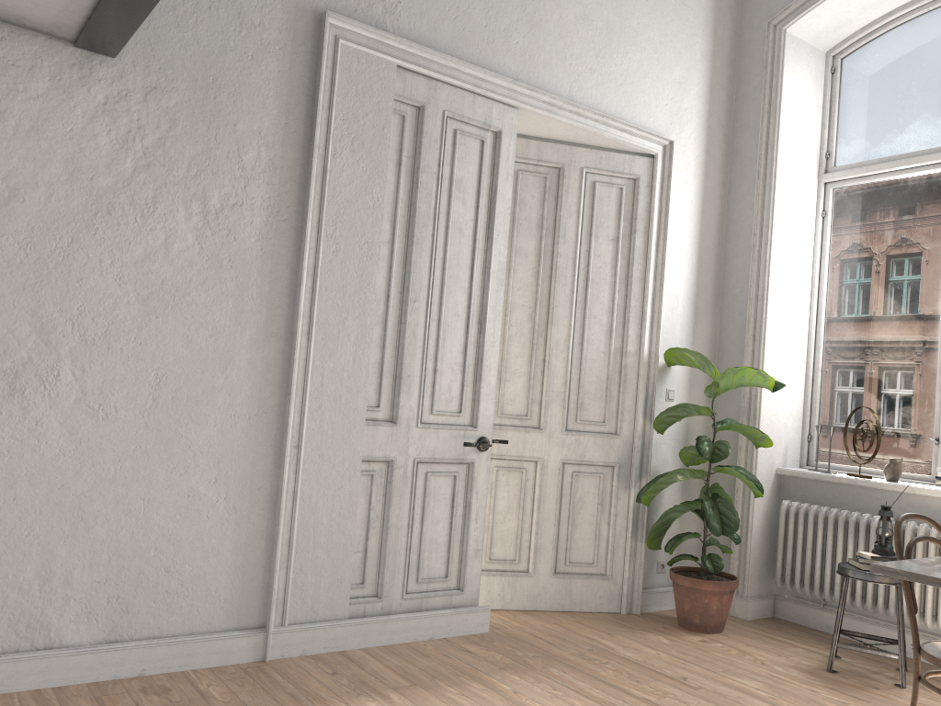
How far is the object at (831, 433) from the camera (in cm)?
502.9
